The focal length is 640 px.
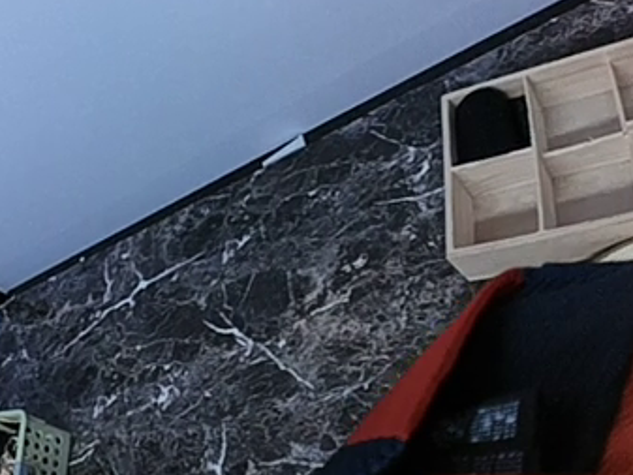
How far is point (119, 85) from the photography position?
2.171 feet

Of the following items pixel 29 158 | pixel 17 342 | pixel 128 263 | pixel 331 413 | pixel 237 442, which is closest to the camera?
pixel 331 413

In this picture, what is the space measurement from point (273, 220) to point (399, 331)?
0.699ft

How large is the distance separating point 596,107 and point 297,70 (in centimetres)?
31.4

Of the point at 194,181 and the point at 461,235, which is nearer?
the point at 461,235

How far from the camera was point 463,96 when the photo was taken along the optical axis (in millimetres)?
554

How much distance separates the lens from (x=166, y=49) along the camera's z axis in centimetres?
62.9

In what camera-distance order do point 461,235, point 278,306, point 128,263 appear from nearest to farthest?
point 461,235, point 278,306, point 128,263

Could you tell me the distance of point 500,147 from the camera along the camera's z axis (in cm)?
51.2

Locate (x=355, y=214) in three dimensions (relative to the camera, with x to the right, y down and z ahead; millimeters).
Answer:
(39, -22, 639)

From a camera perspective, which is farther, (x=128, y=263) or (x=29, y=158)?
(x=128, y=263)

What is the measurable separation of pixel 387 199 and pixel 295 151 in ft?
0.512

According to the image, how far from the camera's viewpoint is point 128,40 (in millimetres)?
613

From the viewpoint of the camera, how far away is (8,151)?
0.727 meters

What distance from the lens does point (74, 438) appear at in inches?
28.92

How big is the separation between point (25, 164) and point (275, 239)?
13.41 inches

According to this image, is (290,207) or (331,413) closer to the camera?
(331,413)

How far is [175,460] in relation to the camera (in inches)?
24.91

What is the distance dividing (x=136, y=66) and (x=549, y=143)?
421 mm

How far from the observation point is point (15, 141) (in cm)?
71.6

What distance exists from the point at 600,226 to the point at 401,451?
395mm

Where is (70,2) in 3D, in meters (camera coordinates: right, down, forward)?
(-0.237, -0.227, 0.563)

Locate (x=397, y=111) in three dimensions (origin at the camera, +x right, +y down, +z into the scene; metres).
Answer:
(0.086, -0.131, 0.665)
